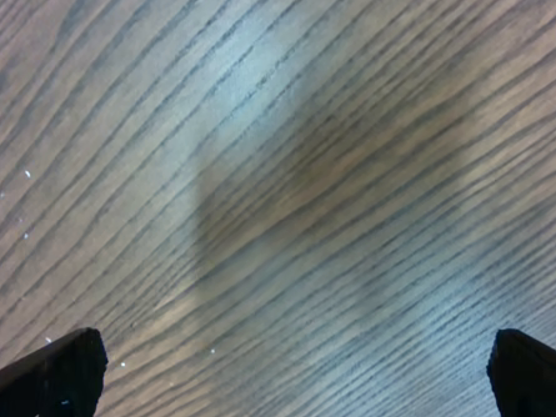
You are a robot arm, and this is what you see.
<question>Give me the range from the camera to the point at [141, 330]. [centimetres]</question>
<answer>20 cm.</answer>
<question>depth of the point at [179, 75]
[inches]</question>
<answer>7 in.</answer>
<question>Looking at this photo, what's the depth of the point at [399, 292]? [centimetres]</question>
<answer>18 cm.</answer>
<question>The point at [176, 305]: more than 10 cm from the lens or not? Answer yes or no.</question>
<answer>Yes.</answer>
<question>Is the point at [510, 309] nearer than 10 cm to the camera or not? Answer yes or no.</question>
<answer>No.</answer>
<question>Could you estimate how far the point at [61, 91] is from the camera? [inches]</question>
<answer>7 in.</answer>
